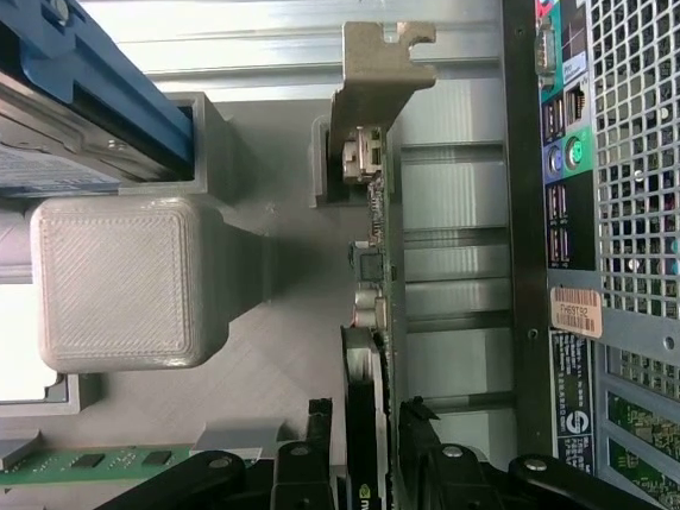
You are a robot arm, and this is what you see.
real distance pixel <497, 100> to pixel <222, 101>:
13.0 centimeters.
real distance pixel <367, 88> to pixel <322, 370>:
14.7 centimeters.
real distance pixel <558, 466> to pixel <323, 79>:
18.7 centimeters.
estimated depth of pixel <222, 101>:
22.1 centimeters.
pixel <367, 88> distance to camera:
10.0 centimeters.
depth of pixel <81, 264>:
7.4 centimeters.
